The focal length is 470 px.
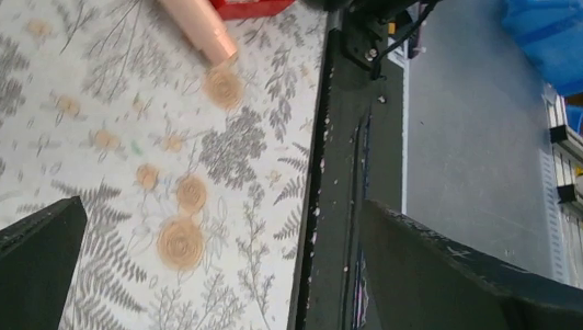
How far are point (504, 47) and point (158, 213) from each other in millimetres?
717

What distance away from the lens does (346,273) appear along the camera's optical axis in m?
0.464

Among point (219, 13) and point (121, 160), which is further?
point (219, 13)

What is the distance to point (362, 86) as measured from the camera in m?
0.553

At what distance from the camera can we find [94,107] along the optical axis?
1.096 feet

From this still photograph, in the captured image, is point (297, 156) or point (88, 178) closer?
point (88, 178)

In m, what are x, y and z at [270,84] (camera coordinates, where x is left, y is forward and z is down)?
(0.022, 0.461, -0.078)

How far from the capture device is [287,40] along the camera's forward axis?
494 millimetres

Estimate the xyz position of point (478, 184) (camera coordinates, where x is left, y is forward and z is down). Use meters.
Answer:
(-0.245, 0.667, 0.026)

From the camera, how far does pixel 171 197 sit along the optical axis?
0.358 metres

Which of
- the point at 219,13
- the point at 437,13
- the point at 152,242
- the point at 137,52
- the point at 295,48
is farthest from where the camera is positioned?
the point at 437,13

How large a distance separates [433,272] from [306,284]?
0.337 meters

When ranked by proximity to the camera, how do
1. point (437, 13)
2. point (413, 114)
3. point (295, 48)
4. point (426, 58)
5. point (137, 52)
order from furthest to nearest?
point (437, 13) > point (426, 58) > point (413, 114) > point (295, 48) > point (137, 52)

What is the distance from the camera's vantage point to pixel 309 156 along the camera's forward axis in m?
0.473

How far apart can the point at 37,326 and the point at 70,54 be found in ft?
0.901

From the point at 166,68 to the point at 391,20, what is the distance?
1.192ft

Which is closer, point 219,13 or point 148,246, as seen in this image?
point 148,246

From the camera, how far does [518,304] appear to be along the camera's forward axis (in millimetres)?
76

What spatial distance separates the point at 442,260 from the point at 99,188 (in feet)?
0.912

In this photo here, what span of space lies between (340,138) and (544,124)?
0.525 m

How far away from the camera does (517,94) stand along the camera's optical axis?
830mm

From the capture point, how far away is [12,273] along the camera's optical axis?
0.093m

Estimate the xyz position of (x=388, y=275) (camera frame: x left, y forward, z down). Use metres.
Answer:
(-0.025, 0.128, 0.029)
